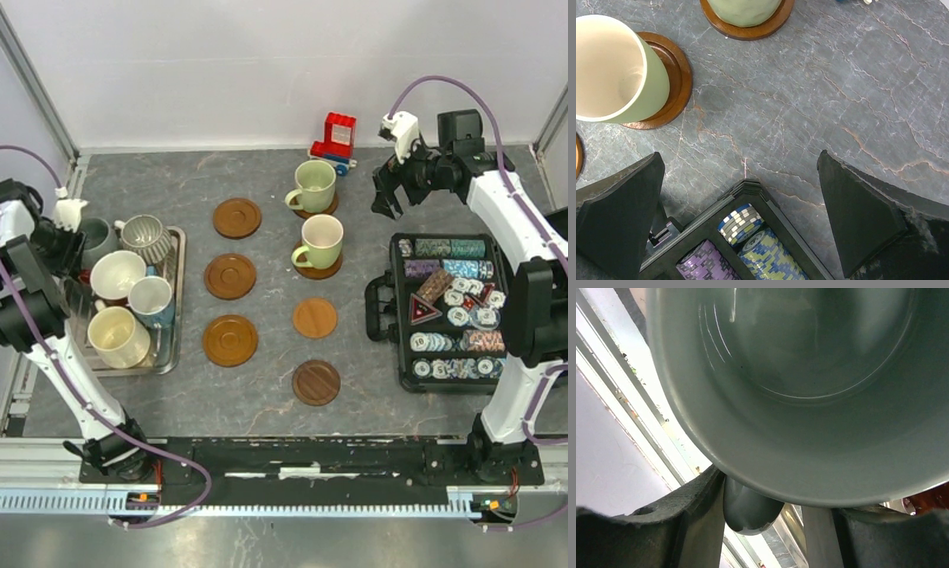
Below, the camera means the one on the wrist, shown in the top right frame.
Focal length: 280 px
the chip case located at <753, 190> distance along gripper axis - 3.8cm
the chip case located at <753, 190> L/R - Right
